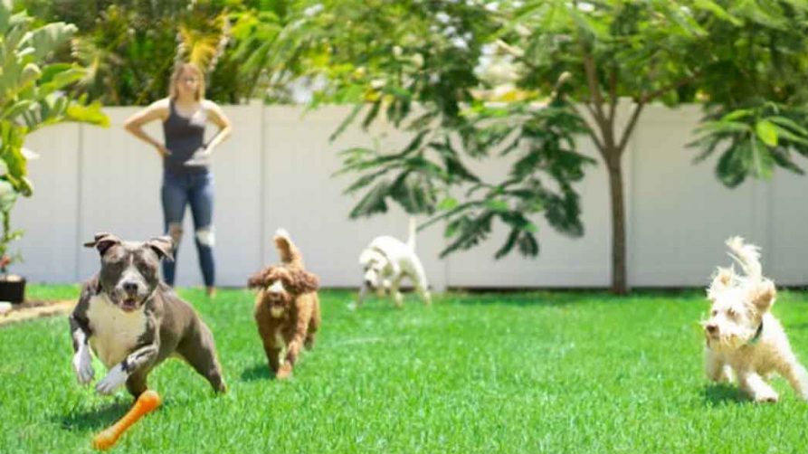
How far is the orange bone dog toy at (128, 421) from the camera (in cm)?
759.0
